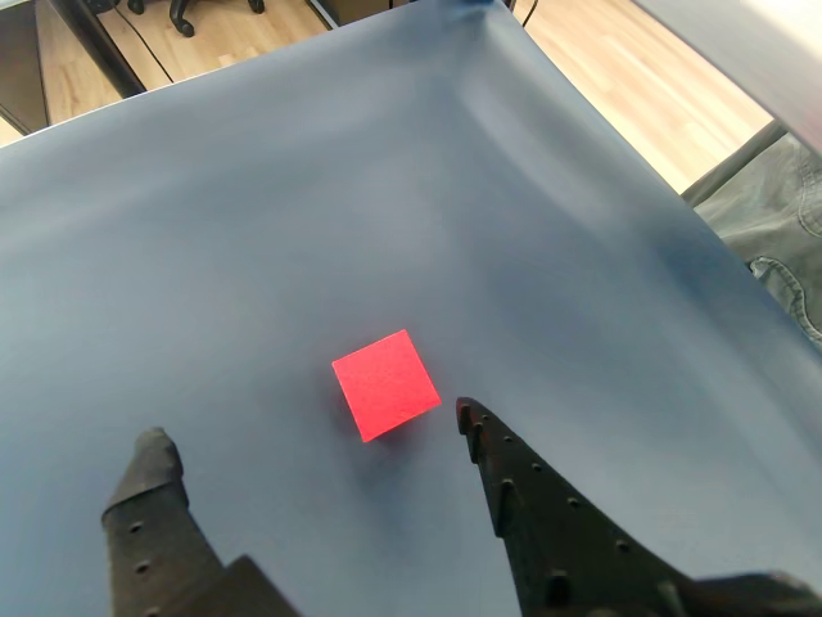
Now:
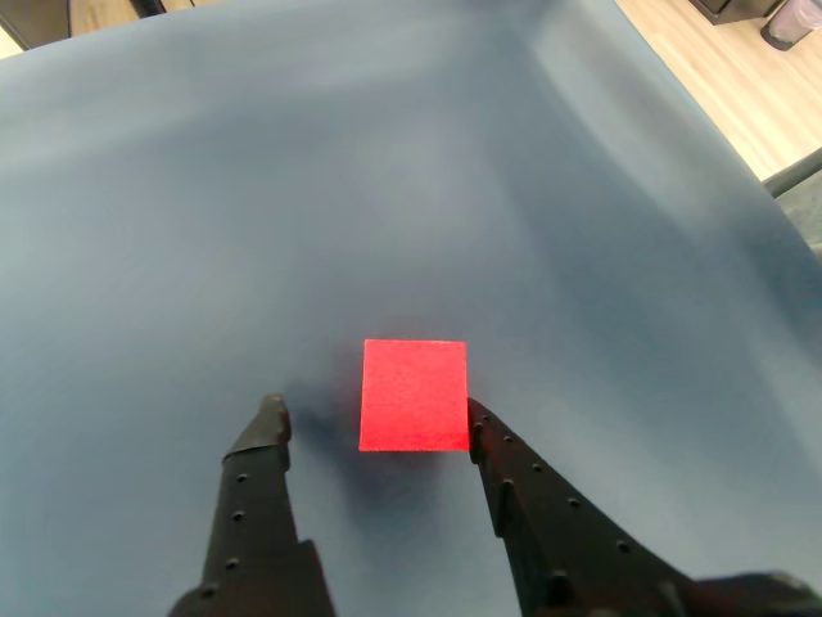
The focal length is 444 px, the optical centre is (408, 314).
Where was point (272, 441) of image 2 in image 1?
on the gripper
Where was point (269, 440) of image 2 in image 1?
on the gripper
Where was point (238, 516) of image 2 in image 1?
on the gripper
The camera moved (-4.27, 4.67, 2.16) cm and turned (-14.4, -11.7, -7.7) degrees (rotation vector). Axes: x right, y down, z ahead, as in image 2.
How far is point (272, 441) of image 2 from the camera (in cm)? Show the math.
Same point in image 1: it moves with the camera, so can't triangulate
Depth by eye ≈ 11.8 cm
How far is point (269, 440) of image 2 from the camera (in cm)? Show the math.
Same point in image 1: it moves with the camera, so can't triangulate
Depth by eye ≈ 11.8 cm
